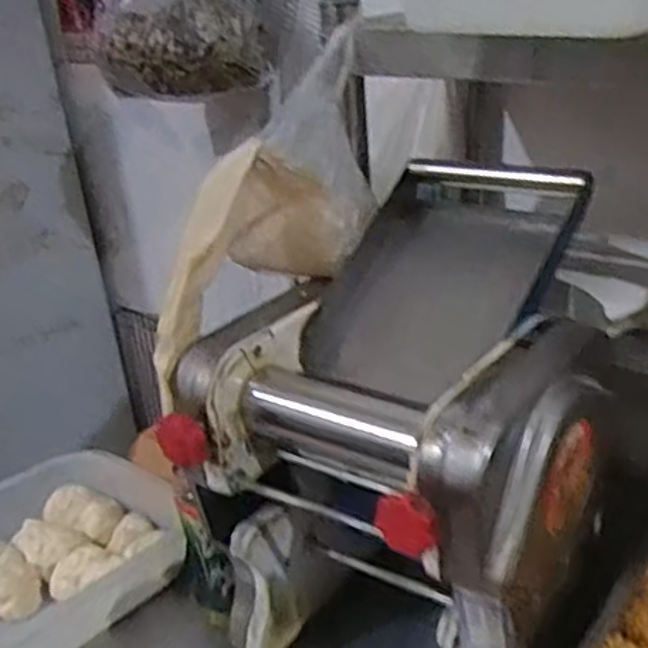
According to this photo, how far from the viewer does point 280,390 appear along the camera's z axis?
0.698m

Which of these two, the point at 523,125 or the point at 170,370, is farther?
the point at 523,125

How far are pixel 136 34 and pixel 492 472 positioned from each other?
2.632 ft

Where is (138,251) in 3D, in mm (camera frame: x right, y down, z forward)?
(-357, -138, 1618)

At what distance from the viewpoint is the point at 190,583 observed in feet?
2.997

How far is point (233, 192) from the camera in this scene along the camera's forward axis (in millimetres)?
708

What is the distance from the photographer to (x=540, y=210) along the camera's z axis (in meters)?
1.016

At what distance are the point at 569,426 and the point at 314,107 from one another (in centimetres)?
38.2

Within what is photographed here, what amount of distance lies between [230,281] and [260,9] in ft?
1.402

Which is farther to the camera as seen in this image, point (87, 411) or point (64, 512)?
point (87, 411)

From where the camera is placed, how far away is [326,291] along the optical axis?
74.7cm

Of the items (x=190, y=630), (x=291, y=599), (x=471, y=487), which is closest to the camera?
(x=471, y=487)

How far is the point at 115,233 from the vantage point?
5.392 ft

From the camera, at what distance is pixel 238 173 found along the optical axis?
0.726m

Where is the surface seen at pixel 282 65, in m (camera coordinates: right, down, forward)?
(-0.054, -0.354, 1.145)

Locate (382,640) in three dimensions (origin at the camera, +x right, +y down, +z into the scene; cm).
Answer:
(6.0, 32.6, 81.0)

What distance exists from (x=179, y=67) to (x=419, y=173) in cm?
42.7

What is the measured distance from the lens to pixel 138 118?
1425 millimetres

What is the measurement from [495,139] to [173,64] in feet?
1.393

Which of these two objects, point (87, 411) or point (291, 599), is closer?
point (291, 599)

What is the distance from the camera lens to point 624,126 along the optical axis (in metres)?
0.856

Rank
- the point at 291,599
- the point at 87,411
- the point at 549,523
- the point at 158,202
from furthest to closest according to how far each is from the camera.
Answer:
1. the point at 87,411
2. the point at 158,202
3. the point at 291,599
4. the point at 549,523

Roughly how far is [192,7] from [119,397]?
1.002 metres
